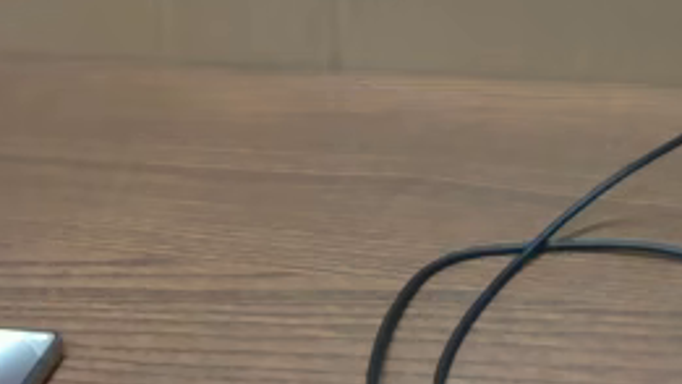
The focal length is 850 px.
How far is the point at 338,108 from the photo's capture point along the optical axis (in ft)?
1.967

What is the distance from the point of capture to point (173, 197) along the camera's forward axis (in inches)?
20.07

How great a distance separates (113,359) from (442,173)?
22.0 cm

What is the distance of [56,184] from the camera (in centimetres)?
53.1

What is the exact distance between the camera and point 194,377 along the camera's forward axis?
0.379 meters

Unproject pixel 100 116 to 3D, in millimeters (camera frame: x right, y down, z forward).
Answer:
(-171, -55, 615)

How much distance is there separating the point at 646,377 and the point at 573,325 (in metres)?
0.042

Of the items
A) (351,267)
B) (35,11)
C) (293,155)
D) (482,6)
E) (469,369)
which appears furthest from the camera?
(35,11)

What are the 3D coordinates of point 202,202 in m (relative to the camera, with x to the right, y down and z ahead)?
(-0.079, 0.005, 0.502)

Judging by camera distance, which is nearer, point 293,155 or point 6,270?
point 6,270

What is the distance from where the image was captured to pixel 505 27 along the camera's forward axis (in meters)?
0.611

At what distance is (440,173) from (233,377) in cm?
19.5

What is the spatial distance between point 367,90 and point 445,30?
0.074 metres

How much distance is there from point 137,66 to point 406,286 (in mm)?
367

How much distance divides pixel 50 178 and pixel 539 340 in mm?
319

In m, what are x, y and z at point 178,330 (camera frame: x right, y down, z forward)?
(-0.074, 0.063, 0.406)

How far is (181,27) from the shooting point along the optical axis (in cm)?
67.9

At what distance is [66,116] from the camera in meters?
0.618

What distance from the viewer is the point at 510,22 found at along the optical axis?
0.608 metres

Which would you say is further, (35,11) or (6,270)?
(35,11)

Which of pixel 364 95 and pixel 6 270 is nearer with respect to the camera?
pixel 6 270

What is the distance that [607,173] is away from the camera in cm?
50.1

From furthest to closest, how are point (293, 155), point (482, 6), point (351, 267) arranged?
point (482, 6)
point (293, 155)
point (351, 267)
